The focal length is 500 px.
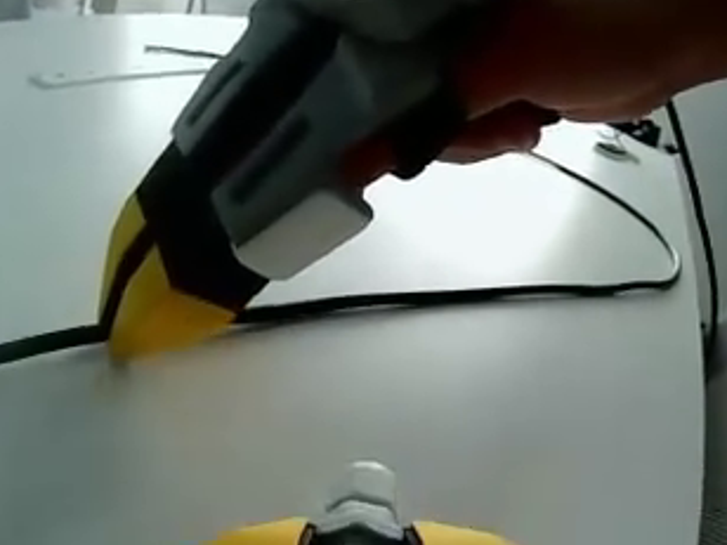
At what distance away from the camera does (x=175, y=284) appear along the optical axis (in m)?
0.131

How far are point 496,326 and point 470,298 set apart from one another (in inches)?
0.91

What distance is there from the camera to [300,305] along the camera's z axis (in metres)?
0.208

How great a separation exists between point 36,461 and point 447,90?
14.9 cm

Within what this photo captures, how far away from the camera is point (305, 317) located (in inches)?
8.21

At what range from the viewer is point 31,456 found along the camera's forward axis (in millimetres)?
115

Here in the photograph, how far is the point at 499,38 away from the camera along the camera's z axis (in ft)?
0.353

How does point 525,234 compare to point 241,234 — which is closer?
point 241,234

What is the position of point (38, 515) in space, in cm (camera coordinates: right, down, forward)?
(-8.7, 6.4, 10.1)

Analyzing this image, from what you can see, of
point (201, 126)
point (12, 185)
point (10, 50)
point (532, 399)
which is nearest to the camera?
point (201, 126)

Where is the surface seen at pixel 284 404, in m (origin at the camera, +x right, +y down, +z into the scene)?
(-0.027, 0.045, 0.164)

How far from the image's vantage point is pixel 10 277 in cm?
17.3

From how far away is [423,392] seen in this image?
18.7 centimetres

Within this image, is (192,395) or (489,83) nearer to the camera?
(489,83)

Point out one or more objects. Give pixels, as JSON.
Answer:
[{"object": "cable gland", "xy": [359, 508]}]

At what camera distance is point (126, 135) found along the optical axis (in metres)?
0.326

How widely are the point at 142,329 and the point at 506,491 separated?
13.1 centimetres

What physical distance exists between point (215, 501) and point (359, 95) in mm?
113
